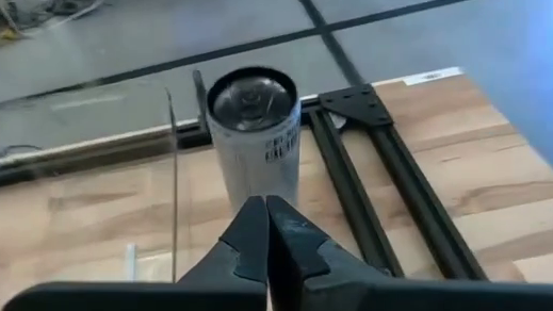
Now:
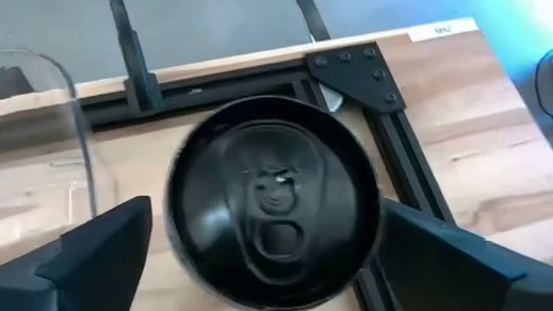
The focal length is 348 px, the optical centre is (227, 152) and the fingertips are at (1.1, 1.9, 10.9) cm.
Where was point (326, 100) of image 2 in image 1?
[334, 122]
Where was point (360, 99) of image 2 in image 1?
[359, 119]
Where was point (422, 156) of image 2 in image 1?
[410, 156]
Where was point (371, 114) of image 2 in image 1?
[370, 131]
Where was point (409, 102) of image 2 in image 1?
[403, 124]
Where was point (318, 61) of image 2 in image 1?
[327, 97]
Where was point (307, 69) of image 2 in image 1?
[320, 103]
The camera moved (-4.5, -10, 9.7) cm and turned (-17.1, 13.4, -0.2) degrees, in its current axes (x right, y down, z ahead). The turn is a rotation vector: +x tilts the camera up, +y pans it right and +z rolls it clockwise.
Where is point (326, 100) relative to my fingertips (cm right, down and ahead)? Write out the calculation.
In image 1: (334, 122)
Lens distortion: small
Corrected for the turn = (334, 122) rotated by (17.1, -13.4, 0.2) degrees = (254, 15)
Parallax in y = 15 − 100 = -85 px
Pixels from centre = 15 − 152 = -137 px
Depth = (focal length × move down − pixels from centre × move ahead) ÷ parallax = (348 × (-10) − (-137) × 9.7) ÷ (-85) = (-3480 − (-1328.9)) ÷ (-85) = -2151.1 ÷ (-85) = 25.3 cm
Right of the camera = (x − centre x) × depth ÷ focal length = (326 − 227) × 25.3 ÷ 348 = 7.2 cm
Down from the camera = (y − centre y) × depth ÷ focal length = (100 − 152) × 25.3 ÷ 348 = -3.8 cm
From the fingertips = (right, down, depth) − fingertips = (7.2, -3.8, 25.3) − (1.1, 1.9, 10.9) = (6.1, -5.7, 14.4) cm
If I closed now, would that point be between the fingertips? no
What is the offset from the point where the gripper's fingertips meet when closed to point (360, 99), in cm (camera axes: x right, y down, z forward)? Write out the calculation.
In image 1: (359, 119)
Lens distortion: small
Corrected for the turn = (359, 119) rotated by (17.1, -13.4, 0.2) degrees = (278, 13)
Parallax in y = 13 − 99 = -86 px
Pixels from centre = 13 − 152 = -139 px
Depth = (focal length × move down − pixels from centre × move ahead) ÷ parallax = (348 × (-10) − (-139) × 9.7) ÷ (-86) = (-3480 − (-1348.3)) ÷ (-86) = -2131.7 ÷ (-86) = 24.8 cm
Right of the camera = (x − centre x) × depth ÷ focal length = (360 − 227) × 24.8 ÷ 348 = 9.5 cm
Down from the camera = (y − centre y) × depth ÷ focal length = (99 − 152) × 24.8 ÷ 348 = -3.8 cm
From the fingertips = (right, down, depth) − fingertips = (9.5, -3.8, 24.8) − (1.1, 1.9, 10.9) = (8.4, -5.7, 13.9) cm
If I closed now, would that point be between the fingertips? no
